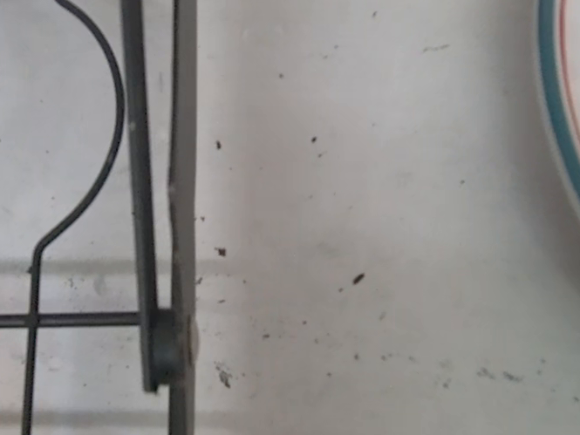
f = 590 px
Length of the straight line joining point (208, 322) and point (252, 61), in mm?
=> Approx. 72 mm
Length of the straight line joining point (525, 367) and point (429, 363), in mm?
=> Approx. 23 mm
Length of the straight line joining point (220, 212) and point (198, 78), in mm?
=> Approx. 38 mm
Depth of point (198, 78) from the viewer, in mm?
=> Approx. 170 mm
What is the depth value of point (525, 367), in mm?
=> Approx. 153 mm
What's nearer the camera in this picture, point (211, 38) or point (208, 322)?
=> Point (208, 322)
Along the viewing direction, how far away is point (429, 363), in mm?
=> Approx. 150 mm
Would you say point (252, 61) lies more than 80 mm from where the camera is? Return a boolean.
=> True
